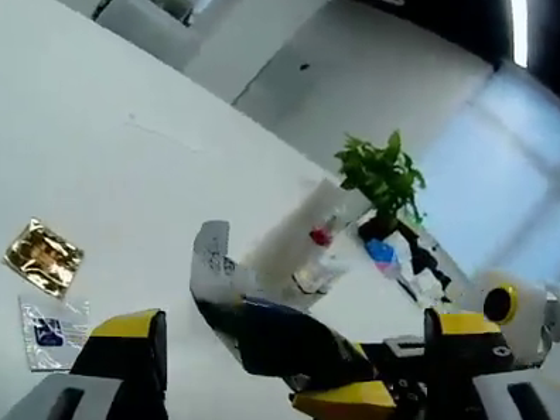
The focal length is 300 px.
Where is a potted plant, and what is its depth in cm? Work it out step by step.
Position in the image: (385, 174)
Edge pixels: (369, 142), (398, 226)
Span in pixels = sqrt((398 - 369)^2 + (226 - 142)^2) = 89 px
Real span ≈ 33.8 cm
Depth = focal length * real span / span in pixels = 300 * 33.8 / 89 = 113.9 cm
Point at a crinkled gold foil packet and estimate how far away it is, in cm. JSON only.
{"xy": [41, 256], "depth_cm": 18.8}
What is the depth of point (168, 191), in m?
0.428
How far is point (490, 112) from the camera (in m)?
2.050
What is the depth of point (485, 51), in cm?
215.5
